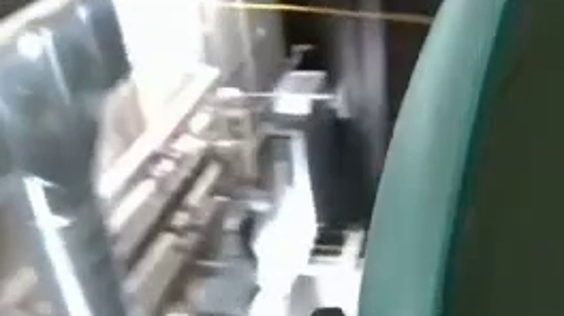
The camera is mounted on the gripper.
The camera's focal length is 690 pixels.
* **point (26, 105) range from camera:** 1.99 metres.
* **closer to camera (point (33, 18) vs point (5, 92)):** Point (33, 18).
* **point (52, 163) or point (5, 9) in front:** Point (5, 9).
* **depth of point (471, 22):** 0.09 metres.
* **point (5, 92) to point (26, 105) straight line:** 0.10 metres.
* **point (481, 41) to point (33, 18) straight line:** 1.66 metres.
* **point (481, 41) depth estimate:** 0.09 metres.
